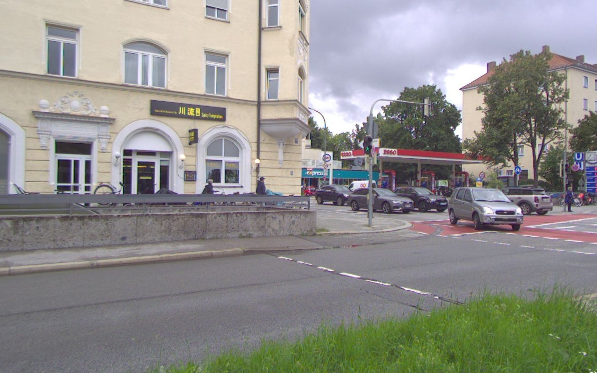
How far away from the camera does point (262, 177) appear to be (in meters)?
21.5

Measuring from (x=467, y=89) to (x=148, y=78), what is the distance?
60.1 meters

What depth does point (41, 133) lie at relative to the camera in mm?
16222

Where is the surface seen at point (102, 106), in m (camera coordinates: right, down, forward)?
(-8.08, -3.17, 17.37)

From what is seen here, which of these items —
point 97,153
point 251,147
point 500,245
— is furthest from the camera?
point 251,147

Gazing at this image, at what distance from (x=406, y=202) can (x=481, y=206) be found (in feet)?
31.4

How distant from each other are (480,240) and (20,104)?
54.5 feet

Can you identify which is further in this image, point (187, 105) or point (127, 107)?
point (187, 105)

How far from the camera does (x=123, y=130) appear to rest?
1785 centimetres

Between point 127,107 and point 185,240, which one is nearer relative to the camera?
point 185,240

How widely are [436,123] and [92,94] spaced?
6843cm

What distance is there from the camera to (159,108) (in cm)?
1859

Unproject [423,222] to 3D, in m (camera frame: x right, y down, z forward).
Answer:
(4.90, 1.36, 17.16)

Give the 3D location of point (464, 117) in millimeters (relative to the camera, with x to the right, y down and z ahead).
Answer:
(26006, -10472, 68260)

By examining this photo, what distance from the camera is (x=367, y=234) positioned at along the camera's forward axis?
42.2ft

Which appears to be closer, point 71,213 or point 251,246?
point 71,213

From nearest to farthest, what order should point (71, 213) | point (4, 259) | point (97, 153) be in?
1. point (4, 259)
2. point (71, 213)
3. point (97, 153)

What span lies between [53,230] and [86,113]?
29.9 feet

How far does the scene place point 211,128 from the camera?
65.5ft

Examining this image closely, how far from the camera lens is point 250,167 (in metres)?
21.1

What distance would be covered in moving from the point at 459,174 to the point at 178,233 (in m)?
56.0

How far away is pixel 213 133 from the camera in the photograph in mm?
20095

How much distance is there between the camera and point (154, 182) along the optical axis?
1915 cm
